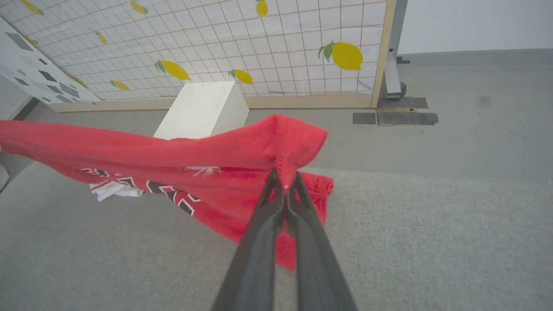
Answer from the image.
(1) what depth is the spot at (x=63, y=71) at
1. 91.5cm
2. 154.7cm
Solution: 1.
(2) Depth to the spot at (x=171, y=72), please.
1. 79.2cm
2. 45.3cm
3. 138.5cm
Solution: 1.
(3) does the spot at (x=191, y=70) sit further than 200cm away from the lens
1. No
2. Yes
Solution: 1.
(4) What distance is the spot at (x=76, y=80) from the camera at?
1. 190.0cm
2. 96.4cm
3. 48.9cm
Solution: 2.
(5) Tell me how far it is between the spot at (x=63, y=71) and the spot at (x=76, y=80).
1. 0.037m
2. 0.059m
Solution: 2.
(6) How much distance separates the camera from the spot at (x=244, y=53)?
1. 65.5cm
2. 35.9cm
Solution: 1.
